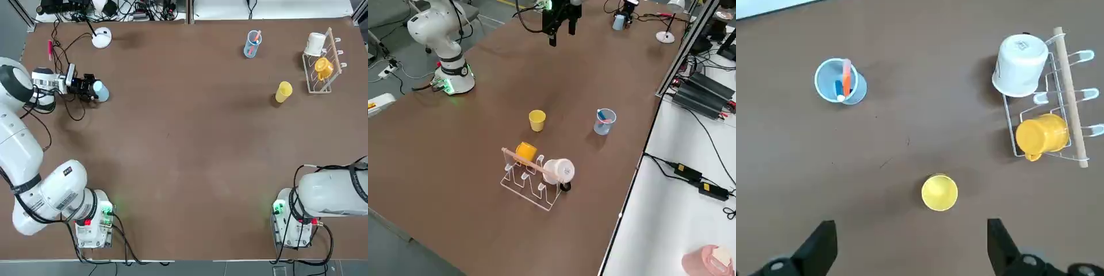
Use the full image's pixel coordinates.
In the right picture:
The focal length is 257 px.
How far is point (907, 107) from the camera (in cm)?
61.6
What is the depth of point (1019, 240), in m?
0.621
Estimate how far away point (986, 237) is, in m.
0.622
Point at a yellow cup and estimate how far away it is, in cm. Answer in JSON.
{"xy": [939, 192], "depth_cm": 58.0}
